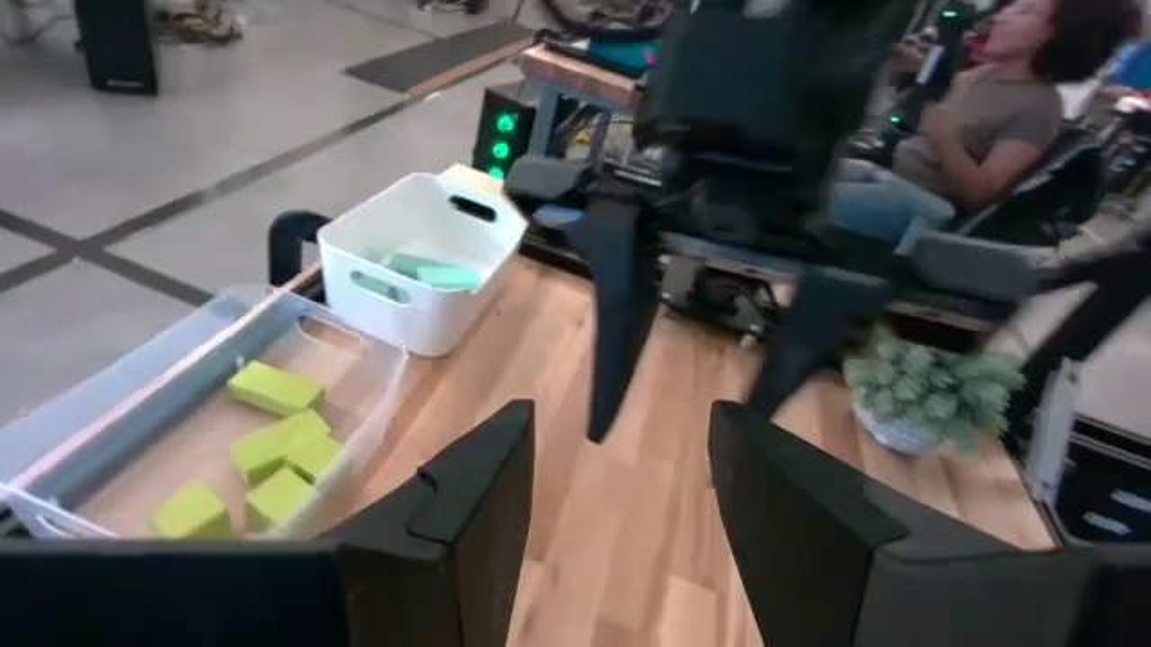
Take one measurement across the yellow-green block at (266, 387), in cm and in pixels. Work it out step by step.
Real span ≈ 6.5 cm
Edges: (233, 376), (317, 404)
Apparent span = sqrt((317 - 233)^2 + (404 - 376)^2) = 89 px
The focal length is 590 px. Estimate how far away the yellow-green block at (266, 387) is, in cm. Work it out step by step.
Distance from the camera = focal length * real span / apparent span = 590 * 6.5 / 89 = 43.1 cm
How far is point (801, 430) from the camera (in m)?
0.58
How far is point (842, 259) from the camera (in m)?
0.21
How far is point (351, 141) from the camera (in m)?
2.80
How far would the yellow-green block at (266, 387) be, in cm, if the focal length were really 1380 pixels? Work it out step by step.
Distance from the camera = focal length * real span / apparent span = 1380 * 6.5 / 89 = 100.8 cm
